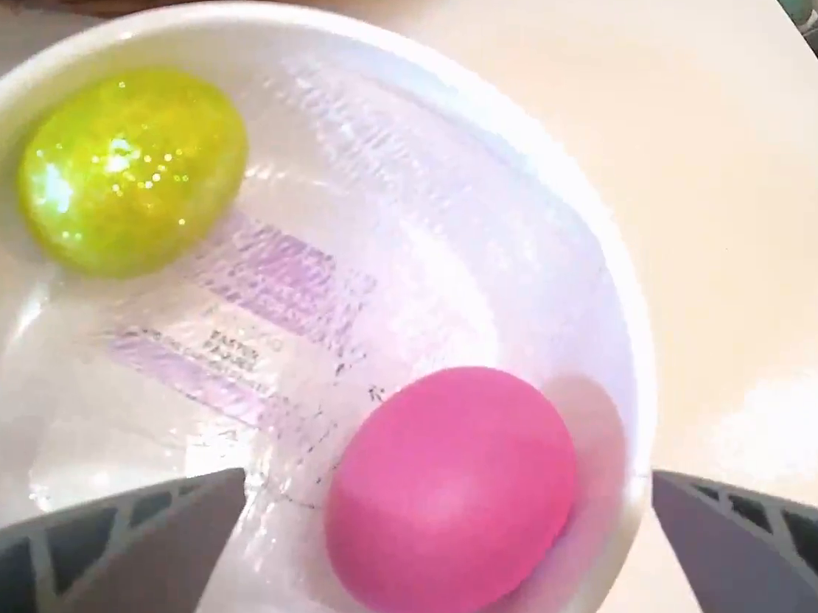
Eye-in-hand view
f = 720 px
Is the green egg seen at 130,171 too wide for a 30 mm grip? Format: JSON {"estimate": true}
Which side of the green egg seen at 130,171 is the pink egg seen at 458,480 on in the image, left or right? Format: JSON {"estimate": "right"}
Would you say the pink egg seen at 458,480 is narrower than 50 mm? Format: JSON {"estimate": true}
